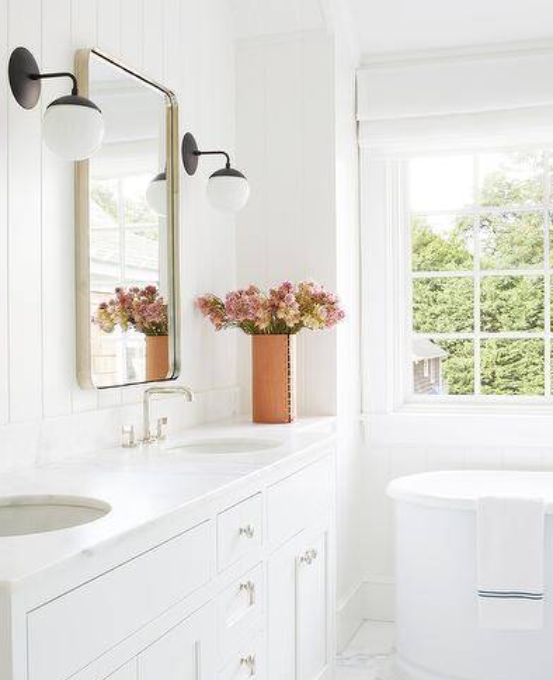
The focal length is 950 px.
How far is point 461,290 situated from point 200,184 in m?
1.44

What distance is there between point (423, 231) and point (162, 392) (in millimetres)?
1926

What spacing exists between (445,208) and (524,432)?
1.04m

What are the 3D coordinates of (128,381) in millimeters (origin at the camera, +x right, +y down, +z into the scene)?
(-430, 120, 2749)

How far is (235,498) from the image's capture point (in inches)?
82.7

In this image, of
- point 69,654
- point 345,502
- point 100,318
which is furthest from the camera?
point 345,502

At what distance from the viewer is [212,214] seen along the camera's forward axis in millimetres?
3515

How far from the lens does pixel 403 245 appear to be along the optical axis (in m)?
4.27

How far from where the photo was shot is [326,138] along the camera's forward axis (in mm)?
3670

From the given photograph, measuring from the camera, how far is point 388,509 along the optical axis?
409 cm

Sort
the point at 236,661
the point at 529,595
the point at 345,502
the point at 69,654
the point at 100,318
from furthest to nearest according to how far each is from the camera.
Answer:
the point at 345,502 → the point at 529,595 → the point at 100,318 → the point at 236,661 → the point at 69,654

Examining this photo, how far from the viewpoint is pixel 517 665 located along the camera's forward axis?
3.14 metres

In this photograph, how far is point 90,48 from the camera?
2.56 m

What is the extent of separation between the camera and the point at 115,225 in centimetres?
266

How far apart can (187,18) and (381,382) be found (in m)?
1.68

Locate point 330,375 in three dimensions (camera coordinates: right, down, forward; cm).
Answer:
(20, 14, 365)

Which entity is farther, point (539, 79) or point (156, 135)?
point (539, 79)

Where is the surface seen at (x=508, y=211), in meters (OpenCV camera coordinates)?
(1.00, -0.55, 4.21)

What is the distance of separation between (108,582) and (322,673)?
5.20 ft

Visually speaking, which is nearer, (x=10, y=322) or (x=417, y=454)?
(x=10, y=322)

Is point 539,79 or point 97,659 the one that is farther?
point 539,79

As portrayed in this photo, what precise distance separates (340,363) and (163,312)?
0.98 m

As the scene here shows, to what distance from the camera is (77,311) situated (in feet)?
8.19
